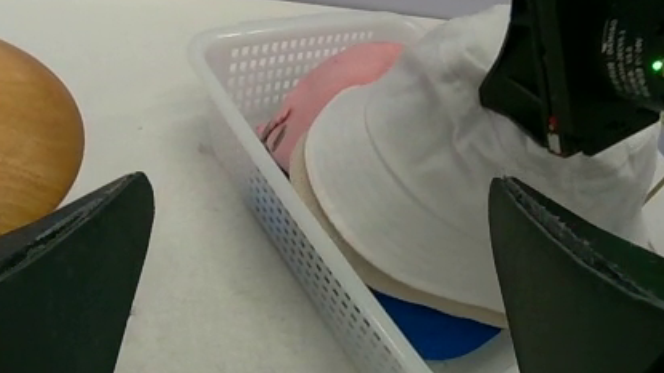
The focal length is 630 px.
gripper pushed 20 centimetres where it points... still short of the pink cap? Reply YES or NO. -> YES
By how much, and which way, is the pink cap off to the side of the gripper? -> right 1.3 centimetres
